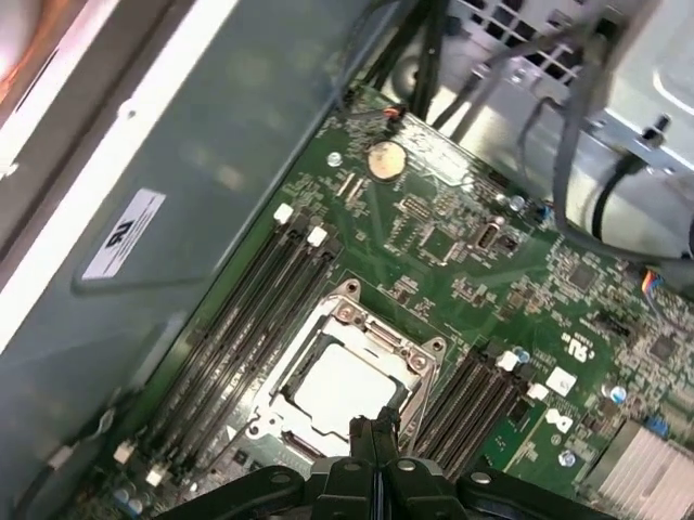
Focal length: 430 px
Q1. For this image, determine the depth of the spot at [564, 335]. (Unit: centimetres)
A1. 23.3 centimetres

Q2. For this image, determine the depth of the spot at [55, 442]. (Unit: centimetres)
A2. 18.1 centimetres

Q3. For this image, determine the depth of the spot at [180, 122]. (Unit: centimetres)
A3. 11.5 centimetres

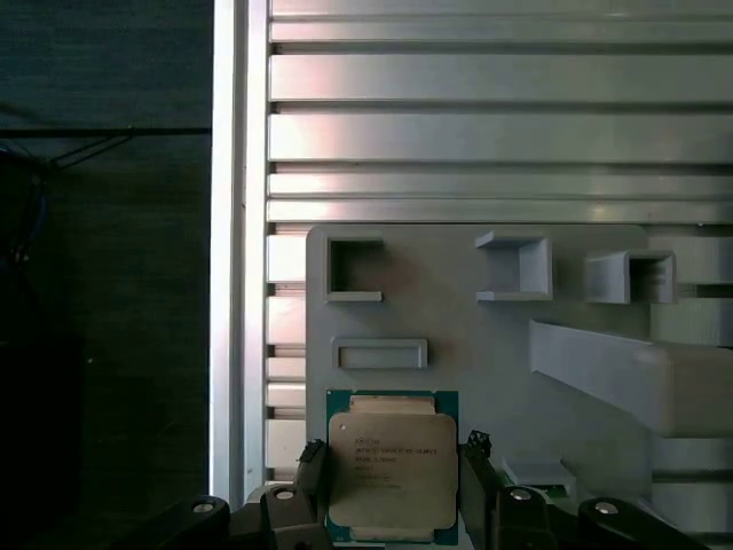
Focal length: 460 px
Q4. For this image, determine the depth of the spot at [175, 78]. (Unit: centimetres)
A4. 115.4 centimetres

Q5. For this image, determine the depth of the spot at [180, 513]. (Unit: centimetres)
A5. 10.1 centimetres

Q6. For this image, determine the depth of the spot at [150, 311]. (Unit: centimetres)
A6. 113.4 centimetres

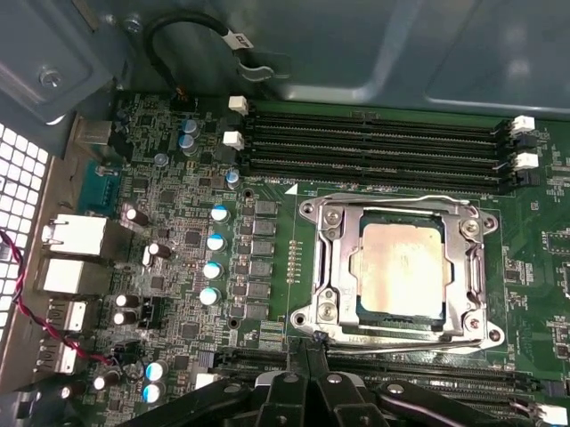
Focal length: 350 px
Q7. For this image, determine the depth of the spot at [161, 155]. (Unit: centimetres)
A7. 19.4 centimetres

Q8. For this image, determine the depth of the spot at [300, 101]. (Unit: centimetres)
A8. 20.4 centimetres

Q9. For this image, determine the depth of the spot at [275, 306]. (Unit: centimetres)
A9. 17.6 centimetres

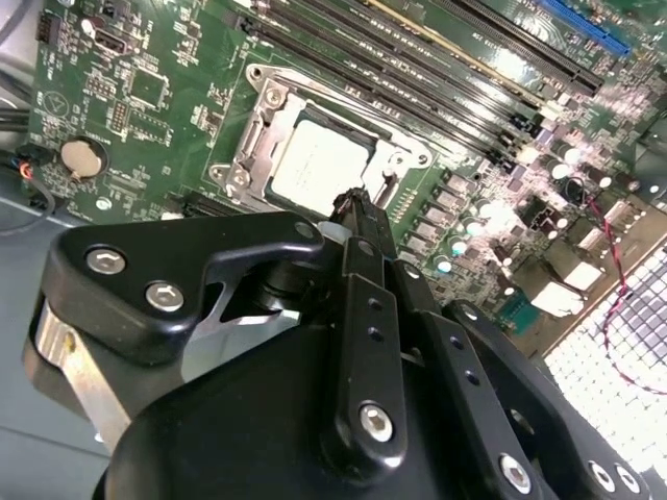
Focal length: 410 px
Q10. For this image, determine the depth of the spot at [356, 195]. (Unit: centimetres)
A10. 16.4 centimetres

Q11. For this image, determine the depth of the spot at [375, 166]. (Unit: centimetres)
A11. 21.4 centimetres

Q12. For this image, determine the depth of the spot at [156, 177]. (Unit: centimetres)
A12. 22.6 centimetres

